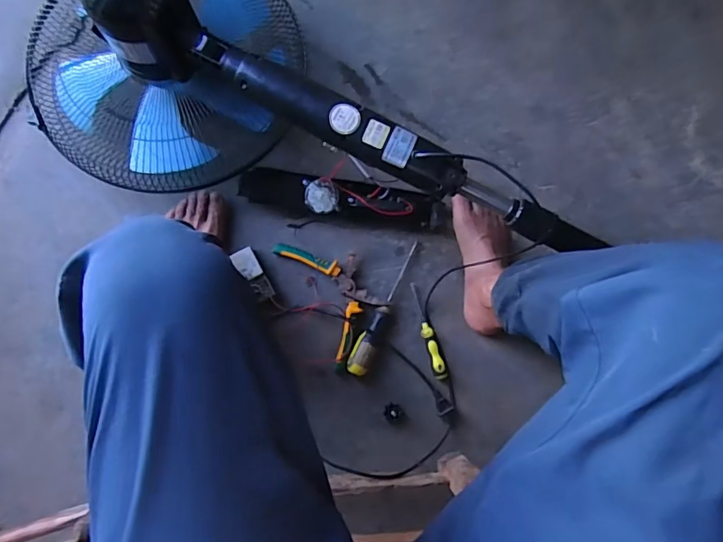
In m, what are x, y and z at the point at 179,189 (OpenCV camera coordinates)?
(-0.270, -0.121, 0.706)

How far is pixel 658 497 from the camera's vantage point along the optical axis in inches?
12.64

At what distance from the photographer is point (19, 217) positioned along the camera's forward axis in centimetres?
67.2

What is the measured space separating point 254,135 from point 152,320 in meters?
0.478

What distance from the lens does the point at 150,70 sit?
2.085ft

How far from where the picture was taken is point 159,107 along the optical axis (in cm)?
68.2

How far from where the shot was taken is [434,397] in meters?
0.749

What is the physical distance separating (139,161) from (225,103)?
149 mm

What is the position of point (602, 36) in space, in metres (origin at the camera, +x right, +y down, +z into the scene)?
(0.440, -0.430, 0.881)

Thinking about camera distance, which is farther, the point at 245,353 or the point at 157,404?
the point at 245,353

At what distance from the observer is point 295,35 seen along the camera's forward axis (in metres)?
0.712

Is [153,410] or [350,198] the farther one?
[350,198]

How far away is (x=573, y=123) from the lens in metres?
0.852

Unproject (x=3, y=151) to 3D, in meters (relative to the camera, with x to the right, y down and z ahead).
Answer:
(-0.535, -0.178, 0.707)

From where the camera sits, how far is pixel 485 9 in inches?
34.66

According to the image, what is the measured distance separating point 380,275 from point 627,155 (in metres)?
0.488

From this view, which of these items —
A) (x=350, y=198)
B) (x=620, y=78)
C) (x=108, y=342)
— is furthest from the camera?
(x=620, y=78)

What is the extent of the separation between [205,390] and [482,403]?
57.7cm

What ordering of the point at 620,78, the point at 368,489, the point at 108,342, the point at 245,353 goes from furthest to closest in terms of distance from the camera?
the point at 620,78 → the point at 368,489 → the point at 245,353 → the point at 108,342

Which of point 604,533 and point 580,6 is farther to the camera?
point 580,6

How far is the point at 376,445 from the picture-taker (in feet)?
2.432

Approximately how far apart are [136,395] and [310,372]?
1.545ft

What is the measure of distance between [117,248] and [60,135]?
506 mm
